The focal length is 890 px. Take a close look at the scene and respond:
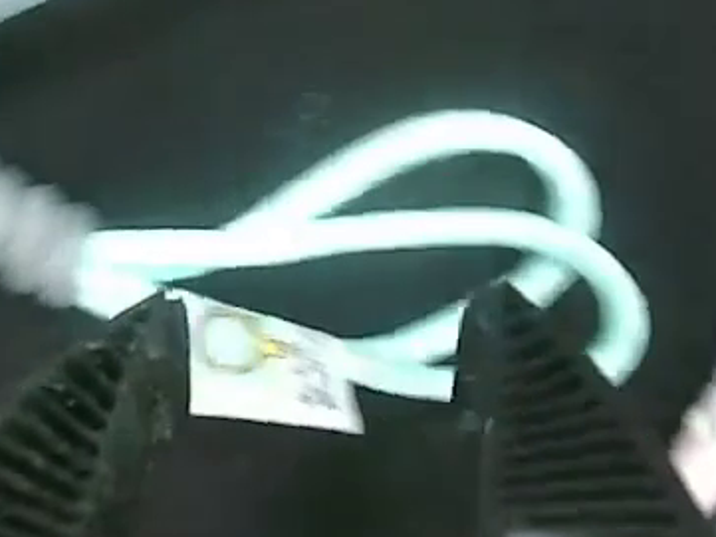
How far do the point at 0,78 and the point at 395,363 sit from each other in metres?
0.080

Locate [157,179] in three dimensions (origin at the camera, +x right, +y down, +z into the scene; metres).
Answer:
(-0.032, -0.014, 0.141)

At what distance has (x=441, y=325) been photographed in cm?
15.8

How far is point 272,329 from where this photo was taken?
0.480 feet

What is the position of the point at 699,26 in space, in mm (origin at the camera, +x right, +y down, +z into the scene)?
(56, -40, 152)

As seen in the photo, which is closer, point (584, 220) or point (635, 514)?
point (635, 514)

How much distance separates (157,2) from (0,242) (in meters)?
0.046

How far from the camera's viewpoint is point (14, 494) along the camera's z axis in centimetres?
9.1

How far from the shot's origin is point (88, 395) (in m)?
0.106

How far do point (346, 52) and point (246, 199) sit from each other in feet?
0.094

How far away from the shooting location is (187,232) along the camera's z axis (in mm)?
142

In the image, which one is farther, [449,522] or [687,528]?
[449,522]

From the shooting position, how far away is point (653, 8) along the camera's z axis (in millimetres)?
149

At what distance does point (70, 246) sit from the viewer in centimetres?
14.1

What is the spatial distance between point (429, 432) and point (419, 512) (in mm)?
16

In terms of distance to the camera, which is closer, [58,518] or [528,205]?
[58,518]

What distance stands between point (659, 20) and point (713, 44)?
1.1cm

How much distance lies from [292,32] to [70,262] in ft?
0.169

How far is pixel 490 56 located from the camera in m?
0.146

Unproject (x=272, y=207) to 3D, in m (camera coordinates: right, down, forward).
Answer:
(-0.014, -0.010, 0.147)

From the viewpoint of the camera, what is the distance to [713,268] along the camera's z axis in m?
0.167
